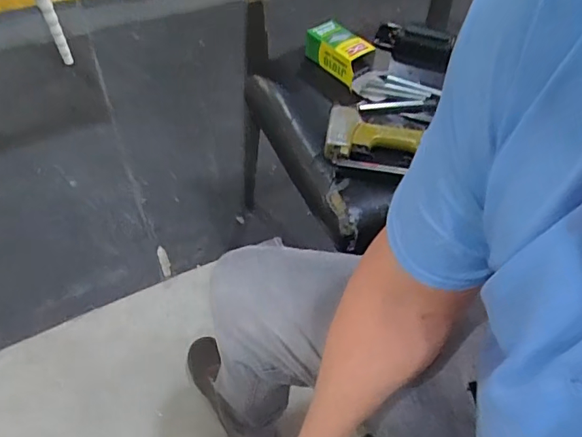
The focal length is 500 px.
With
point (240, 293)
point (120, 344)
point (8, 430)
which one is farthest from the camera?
point (120, 344)

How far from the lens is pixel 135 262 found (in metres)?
1.23

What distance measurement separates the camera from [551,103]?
221 millimetres

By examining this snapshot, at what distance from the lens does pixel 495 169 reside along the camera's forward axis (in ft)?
0.85

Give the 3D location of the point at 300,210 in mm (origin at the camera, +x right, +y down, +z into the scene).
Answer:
(25, -22, 1322)

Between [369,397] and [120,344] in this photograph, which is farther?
[120,344]

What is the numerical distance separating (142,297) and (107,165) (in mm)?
519

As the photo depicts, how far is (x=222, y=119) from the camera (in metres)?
1.62

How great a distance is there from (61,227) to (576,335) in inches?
51.86

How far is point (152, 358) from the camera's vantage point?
1.05 meters

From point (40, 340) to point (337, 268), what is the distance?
81.3cm

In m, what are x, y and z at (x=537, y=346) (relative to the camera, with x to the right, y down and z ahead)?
(0.127, 0.066, 0.258)

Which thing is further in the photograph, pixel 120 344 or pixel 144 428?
pixel 120 344

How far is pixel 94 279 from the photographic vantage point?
1186 mm

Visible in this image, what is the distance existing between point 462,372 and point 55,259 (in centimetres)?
110.7

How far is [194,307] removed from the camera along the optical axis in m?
1.11

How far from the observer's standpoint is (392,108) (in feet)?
2.77

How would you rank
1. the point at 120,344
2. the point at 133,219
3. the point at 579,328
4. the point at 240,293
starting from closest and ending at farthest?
1. the point at 579,328
2. the point at 240,293
3. the point at 120,344
4. the point at 133,219

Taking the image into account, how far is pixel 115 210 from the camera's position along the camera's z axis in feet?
4.33

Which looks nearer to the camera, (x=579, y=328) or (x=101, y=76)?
(x=579, y=328)

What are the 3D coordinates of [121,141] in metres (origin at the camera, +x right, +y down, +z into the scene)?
(-0.518, -0.236, 1.533)

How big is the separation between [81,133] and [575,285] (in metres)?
1.48

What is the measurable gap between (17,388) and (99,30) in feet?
4.08
